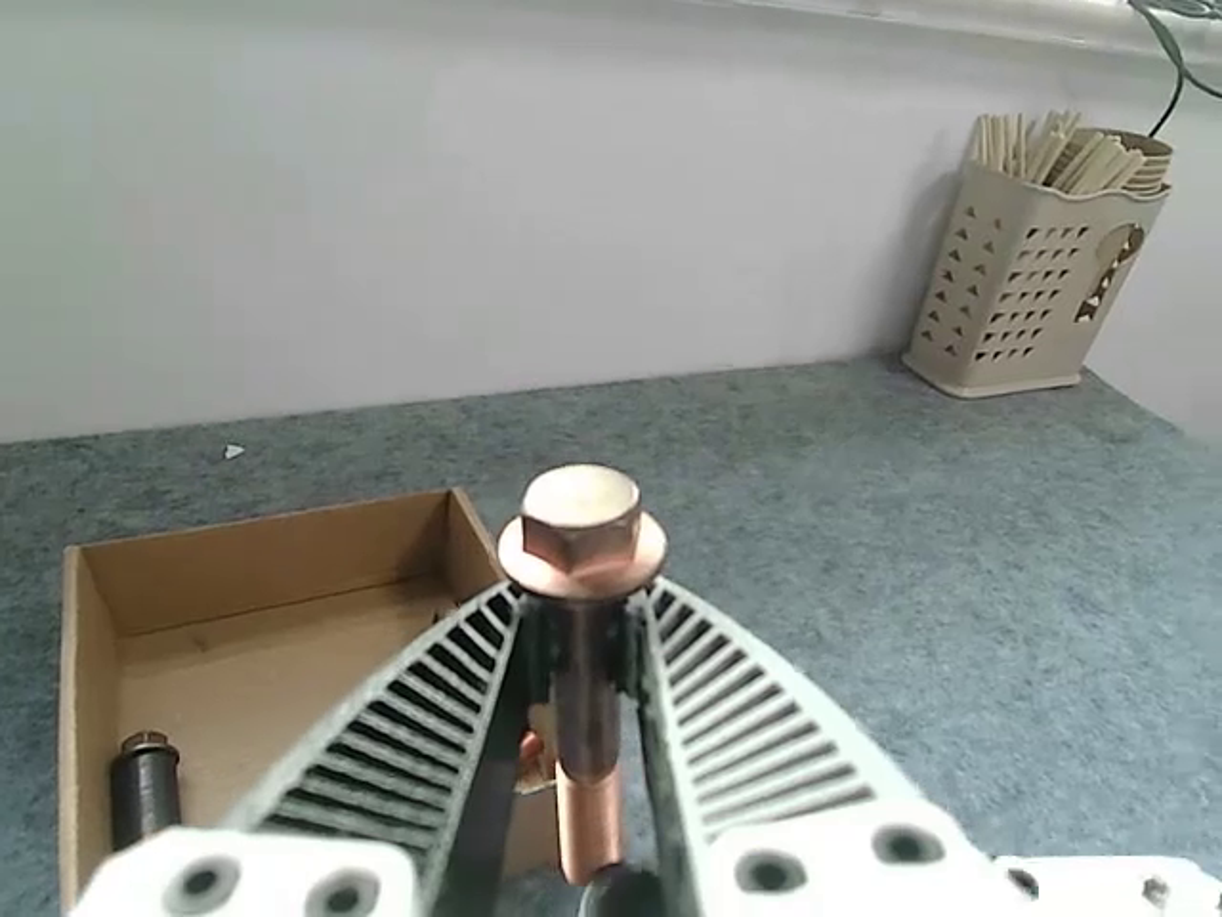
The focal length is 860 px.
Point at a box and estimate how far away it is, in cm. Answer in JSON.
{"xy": [218, 639], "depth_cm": 35.4}
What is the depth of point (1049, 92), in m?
0.613
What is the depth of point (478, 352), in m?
0.532
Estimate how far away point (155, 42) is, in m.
0.374
